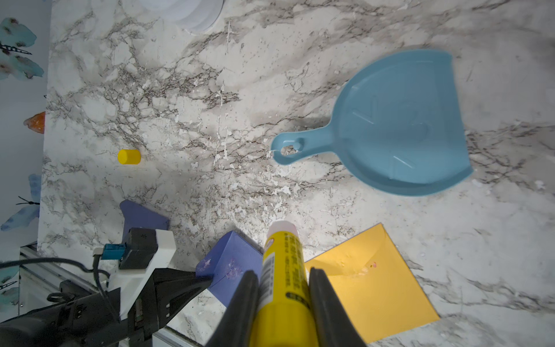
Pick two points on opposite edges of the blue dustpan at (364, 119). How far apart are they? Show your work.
Physical size ~ 12.5 cm
Opposite edges: (356, 74), (377, 188)
Size in the image = sqrt((377 - 356)**2 + (188 - 74)**2) = 116 px
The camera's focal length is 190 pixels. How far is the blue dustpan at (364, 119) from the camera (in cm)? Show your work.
Distance = focal length * physical size / size in the image = 190 * 12.5 / 116 = 20.5 cm
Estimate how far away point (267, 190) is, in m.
0.280
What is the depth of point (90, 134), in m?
0.419
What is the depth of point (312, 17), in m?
0.257
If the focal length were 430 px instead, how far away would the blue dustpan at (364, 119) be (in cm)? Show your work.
Distance = focal length * physical size / size in the image = 430 * 12.5 / 116 = 46.3 cm
